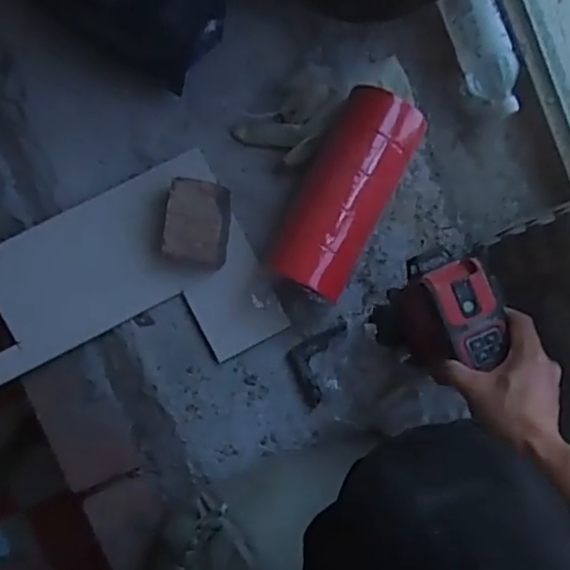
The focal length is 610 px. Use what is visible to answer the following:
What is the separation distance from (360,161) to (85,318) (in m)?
0.383

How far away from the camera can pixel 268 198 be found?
2.580ft

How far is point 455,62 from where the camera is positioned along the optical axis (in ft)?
2.615

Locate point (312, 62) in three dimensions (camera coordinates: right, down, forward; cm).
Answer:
(3.6, -27.1, 79.6)

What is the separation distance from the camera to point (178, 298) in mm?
765

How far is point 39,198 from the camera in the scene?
792mm

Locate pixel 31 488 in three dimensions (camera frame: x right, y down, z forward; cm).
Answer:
(-49.1, 39.6, 115.9)

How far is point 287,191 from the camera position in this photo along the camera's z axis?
766mm

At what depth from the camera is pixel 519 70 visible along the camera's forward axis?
2.545 feet

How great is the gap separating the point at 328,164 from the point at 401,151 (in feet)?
0.289

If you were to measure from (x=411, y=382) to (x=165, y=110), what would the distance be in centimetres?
45.2

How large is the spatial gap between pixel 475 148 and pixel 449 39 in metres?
0.134

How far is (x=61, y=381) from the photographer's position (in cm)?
75.7

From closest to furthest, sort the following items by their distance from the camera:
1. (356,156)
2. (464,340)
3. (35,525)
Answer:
(464,340) → (356,156) → (35,525)

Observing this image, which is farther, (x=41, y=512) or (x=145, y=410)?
(x=41, y=512)

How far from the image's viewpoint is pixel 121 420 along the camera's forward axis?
768mm

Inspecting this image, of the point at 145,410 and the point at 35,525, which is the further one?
the point at 35,525

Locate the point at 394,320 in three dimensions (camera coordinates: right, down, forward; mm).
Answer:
(128, 43, 708)

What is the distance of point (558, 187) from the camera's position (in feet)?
2.573

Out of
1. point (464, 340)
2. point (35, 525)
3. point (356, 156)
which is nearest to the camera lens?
point (464, 340)

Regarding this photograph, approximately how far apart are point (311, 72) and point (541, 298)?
393 millimetres

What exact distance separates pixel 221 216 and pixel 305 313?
0.157 metres

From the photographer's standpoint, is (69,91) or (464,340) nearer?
(464,340)
